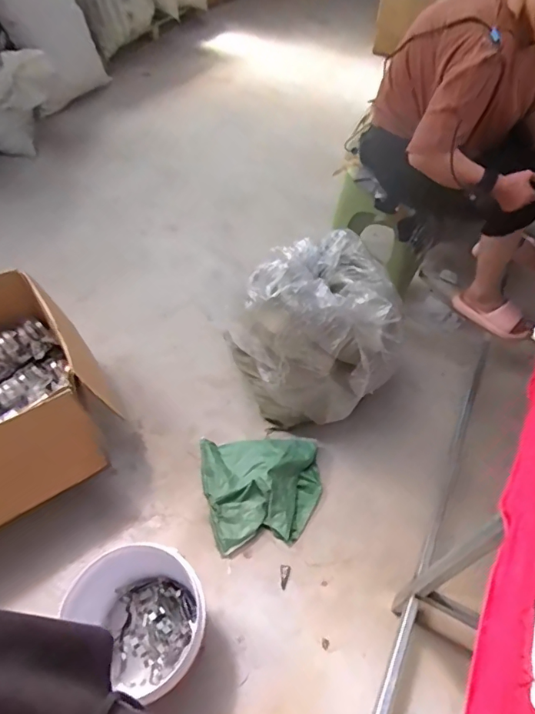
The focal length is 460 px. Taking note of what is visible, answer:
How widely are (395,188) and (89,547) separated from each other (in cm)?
137.1

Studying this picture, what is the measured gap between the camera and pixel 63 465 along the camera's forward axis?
111.6cm

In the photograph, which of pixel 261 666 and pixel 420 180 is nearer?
pixel 261 666

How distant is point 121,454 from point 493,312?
125.0cm

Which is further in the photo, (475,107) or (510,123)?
(510,123)

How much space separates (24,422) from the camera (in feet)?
3.289

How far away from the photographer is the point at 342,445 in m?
1.453

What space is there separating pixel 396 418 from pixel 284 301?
2.292 ft

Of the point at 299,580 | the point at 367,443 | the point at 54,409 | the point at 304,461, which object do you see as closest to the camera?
the point at 54,409

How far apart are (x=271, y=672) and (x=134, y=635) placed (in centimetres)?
32.2

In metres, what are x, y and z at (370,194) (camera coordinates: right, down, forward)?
(0.328, -0.519, 1.486)

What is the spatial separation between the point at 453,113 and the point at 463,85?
0.239 ft

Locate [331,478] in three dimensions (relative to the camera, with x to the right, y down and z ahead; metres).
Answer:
(0.188, 0.357, 1.361)

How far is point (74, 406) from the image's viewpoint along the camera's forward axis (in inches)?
41.67

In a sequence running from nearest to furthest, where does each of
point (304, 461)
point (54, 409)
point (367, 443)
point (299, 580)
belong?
point (54, 409), point (299, 580), point (304, 461), point (367, 443)

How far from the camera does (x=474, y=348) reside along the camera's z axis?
1649 mm

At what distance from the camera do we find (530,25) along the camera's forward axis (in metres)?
1.076

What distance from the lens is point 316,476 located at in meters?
1.319

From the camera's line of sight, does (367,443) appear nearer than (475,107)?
No

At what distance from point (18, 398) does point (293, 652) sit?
0.984 metres

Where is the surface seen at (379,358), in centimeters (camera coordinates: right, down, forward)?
(27.8, 0.5, 115.7)

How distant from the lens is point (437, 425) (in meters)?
1.538

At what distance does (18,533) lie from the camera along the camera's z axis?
1.229 metres
